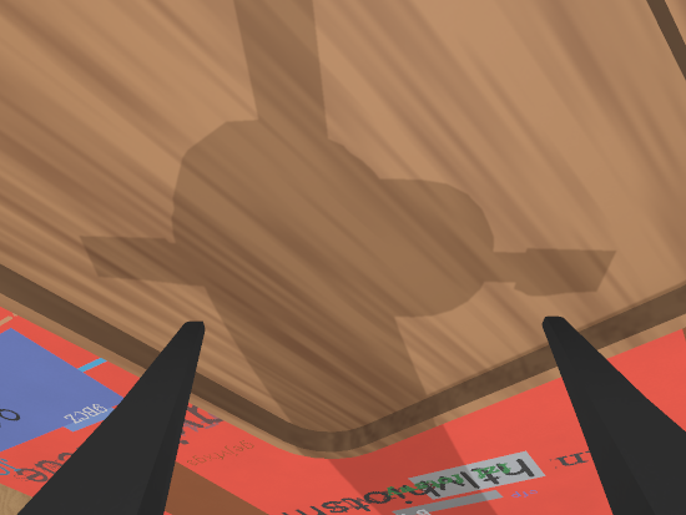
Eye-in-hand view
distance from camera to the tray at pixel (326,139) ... 10.4 cm
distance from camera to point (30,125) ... 10.4 cm
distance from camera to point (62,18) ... 8.8 cm
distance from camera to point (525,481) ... 22.5 cm
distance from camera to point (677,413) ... 18.1 cm
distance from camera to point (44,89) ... 9.8 cm
